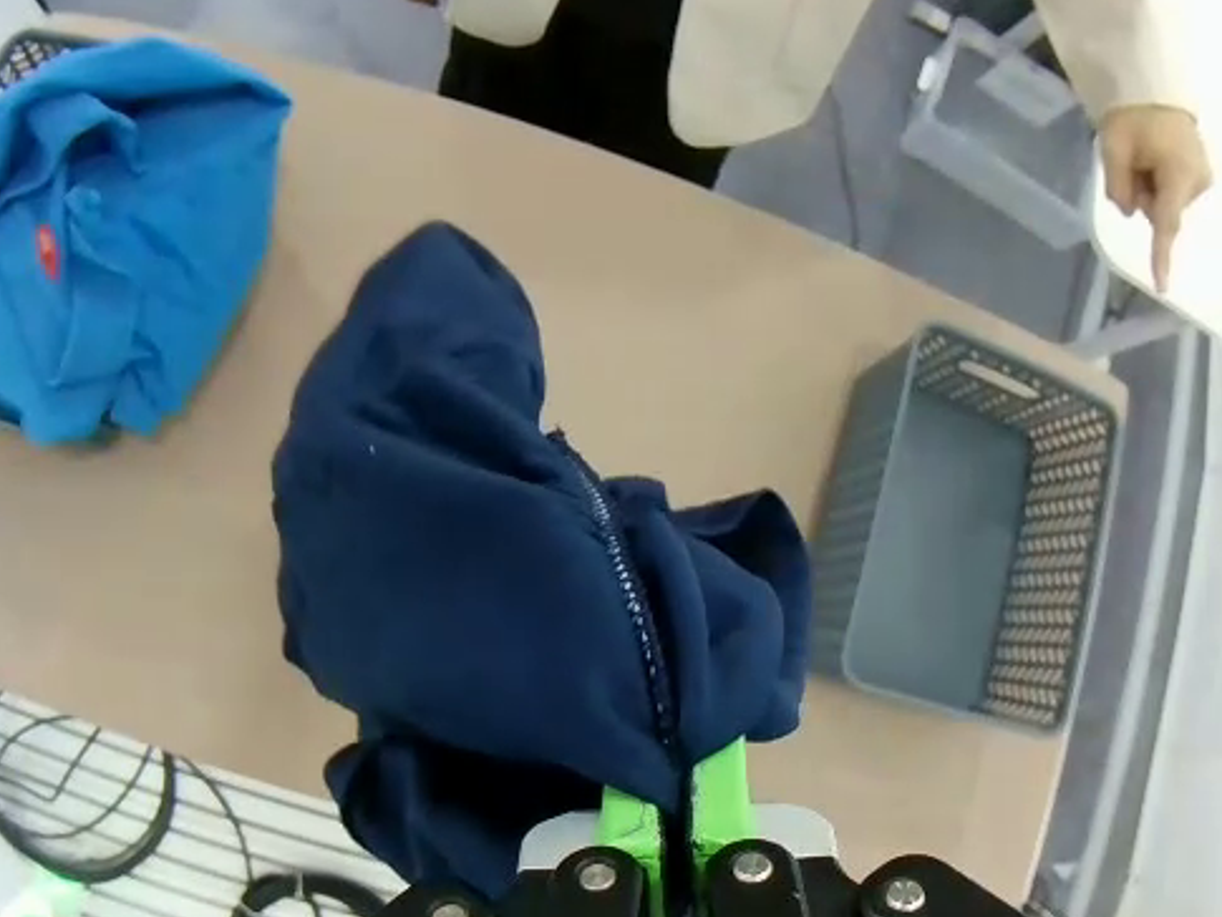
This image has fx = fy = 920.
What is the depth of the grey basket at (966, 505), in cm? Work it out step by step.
Real size ≈ 32.0 cm
Edges: (925, 704), (999, 354)
Apparent size = √((999 − 925)² + (704 − 354)²) = 358 px
Depth = focal length × real size ÷ apparent size = 920 × 32.0 ÷ 358 = 82.2 cm
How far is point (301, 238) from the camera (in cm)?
67.9
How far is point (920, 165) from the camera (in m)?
1.928
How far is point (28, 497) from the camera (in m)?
0.600
